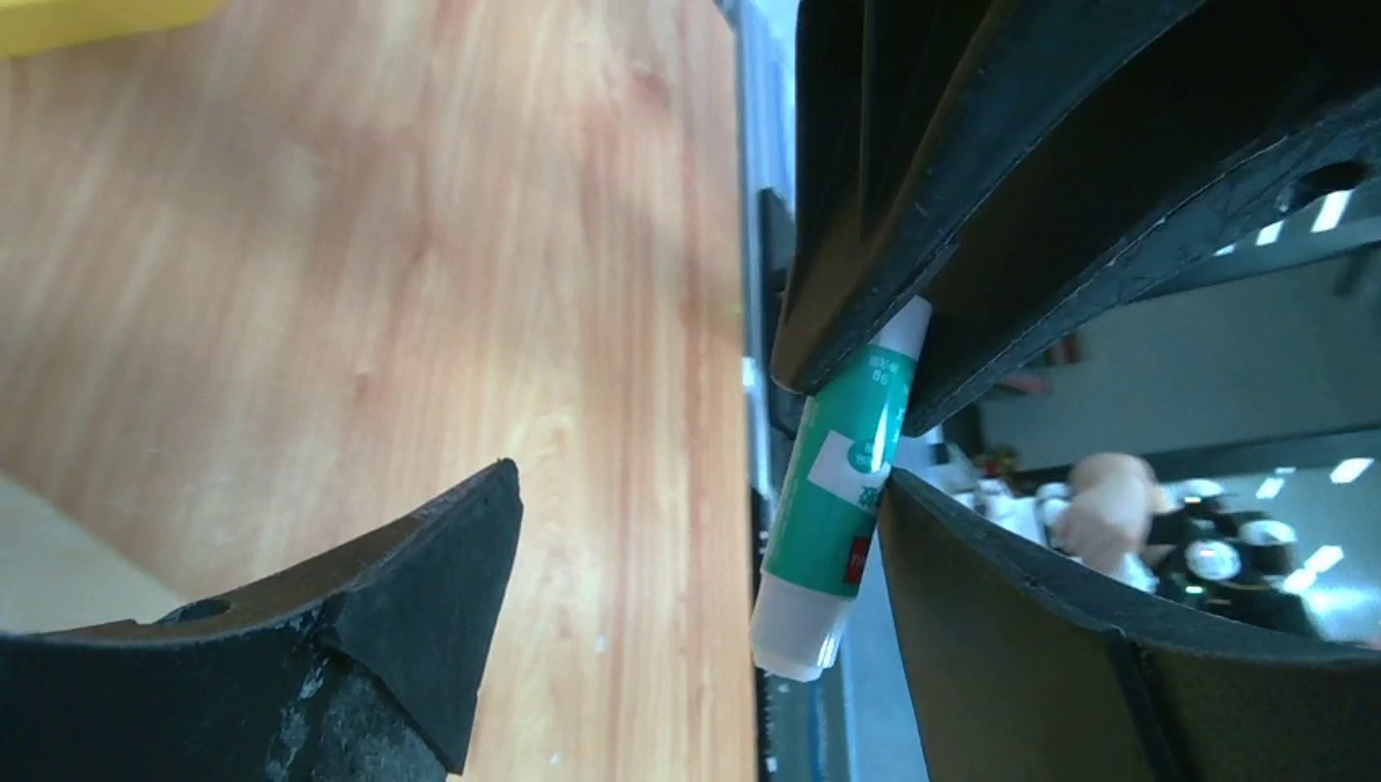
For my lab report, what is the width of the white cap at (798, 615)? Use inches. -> I'd put it at 0.6 in.
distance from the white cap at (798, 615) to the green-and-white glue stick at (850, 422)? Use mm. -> My estimate is 37 mm.
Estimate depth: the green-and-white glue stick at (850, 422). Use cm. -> Roughly 13.2 cm from the viewpoint.
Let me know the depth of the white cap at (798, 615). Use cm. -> Roughly 13.1 cm.
